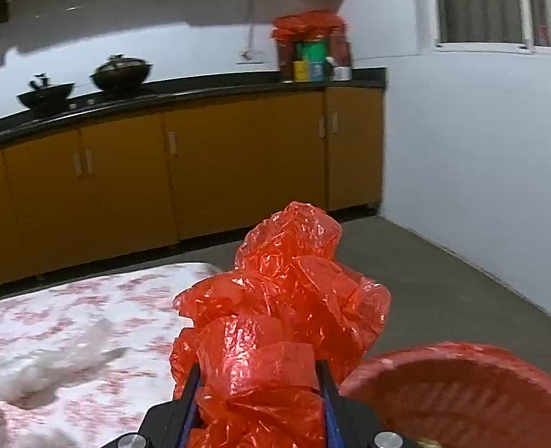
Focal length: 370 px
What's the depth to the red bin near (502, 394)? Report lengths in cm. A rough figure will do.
29
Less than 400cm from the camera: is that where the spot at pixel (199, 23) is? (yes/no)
yes
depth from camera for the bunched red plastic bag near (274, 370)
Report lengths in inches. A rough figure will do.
4
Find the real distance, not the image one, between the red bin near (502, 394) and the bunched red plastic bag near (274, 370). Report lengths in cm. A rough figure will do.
33
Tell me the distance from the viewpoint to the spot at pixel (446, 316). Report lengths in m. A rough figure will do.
1.21
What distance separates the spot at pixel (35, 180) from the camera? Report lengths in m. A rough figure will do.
1.40
